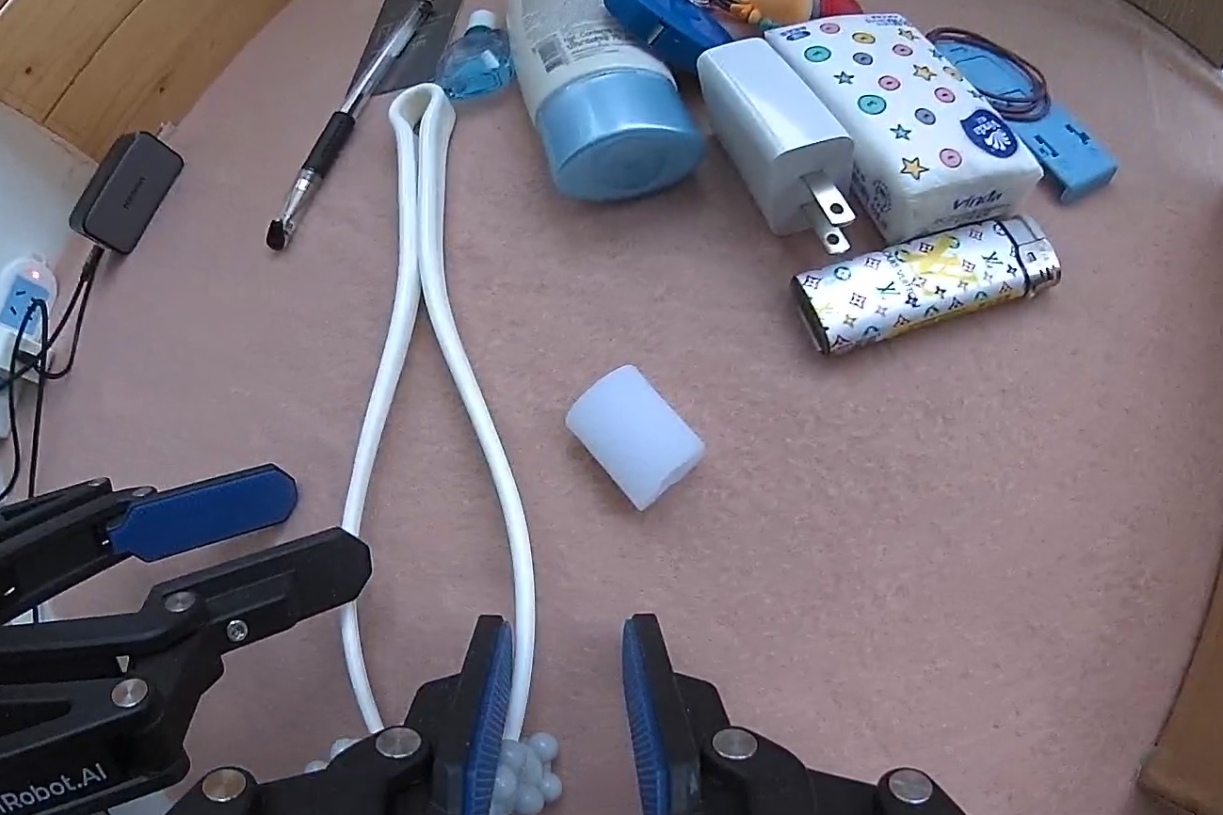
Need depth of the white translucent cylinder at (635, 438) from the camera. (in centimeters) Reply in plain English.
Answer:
The depth of the white translucent cylinder at (635, 438) is 13 centimeters.
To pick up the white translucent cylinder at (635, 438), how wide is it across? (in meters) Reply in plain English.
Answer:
In reality, the white translucent cylinder at (635, 438) is 0.02 meters wide.
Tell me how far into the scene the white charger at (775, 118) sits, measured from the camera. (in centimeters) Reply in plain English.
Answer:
From the viewpoint of this photo, the white charger at (775, 118) is 11 centimeters away.
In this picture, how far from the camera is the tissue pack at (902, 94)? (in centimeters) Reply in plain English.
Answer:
The tissue pack at (902, 94) has a depth from the camera of 11 centimeters.
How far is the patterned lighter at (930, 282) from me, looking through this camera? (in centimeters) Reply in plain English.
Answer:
Seen from the camera, the patterned lighter at (930, 282) lies at a depth of 12 centimeters.
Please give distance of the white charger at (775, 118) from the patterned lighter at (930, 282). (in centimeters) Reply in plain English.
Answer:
Straight-line distance, the white charger at (775, 118) to the patterned lighter at (930, 282): 5 centimeters.
